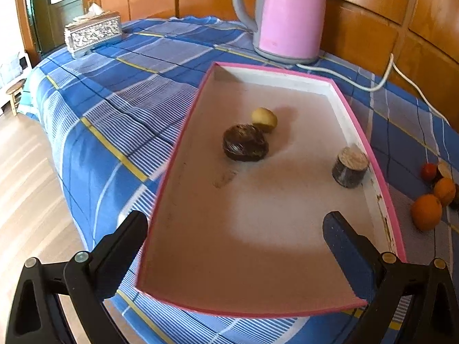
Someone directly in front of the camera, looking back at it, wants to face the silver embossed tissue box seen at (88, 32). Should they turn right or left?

right

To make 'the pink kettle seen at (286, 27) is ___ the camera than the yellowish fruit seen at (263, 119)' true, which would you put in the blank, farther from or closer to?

farther from

